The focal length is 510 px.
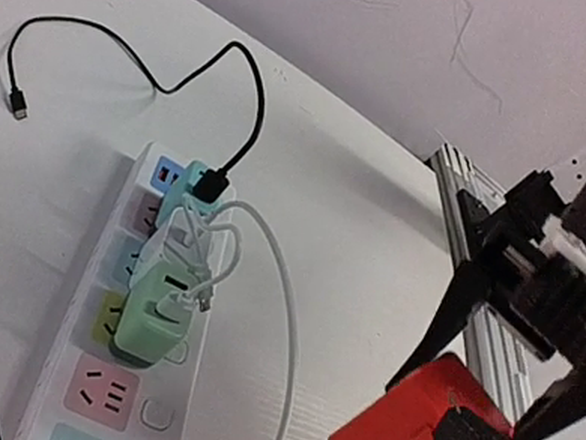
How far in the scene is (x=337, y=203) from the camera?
536 mm

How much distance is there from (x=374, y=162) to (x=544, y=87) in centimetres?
32.2

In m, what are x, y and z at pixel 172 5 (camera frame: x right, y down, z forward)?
(-0.143, -0.262, 0.573)

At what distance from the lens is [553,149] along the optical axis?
785 millimetres

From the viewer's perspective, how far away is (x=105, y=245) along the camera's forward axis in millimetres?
288

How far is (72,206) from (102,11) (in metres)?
0.26

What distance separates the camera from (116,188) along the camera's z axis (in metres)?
0.36

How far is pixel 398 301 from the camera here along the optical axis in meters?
0.50

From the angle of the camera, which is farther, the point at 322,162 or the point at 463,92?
the point at 463,92

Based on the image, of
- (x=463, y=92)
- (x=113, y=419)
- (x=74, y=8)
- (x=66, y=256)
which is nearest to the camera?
(x=113, y=419)

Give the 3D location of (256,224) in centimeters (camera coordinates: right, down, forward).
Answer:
(-3.1, 0.4, 43.4)

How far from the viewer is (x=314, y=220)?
1.612 feet

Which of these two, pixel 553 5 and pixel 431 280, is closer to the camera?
pixel 431 280

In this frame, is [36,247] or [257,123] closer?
[36,247]

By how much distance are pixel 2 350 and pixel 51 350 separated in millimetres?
29

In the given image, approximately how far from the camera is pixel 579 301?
22.0cm

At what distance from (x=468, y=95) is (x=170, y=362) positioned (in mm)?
630

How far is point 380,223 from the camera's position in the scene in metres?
0.57

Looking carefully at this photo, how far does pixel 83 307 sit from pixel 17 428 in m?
0.08

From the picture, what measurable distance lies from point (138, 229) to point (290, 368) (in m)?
0.15

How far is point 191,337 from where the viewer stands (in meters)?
0.29

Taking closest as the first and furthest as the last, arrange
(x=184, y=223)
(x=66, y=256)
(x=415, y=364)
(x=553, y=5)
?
(x=415, y=364) < (x=184, y=223) < (x=66, y=256) < (x=553, y=5)

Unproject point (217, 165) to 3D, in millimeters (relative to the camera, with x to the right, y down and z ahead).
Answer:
(-67, -48, 446)
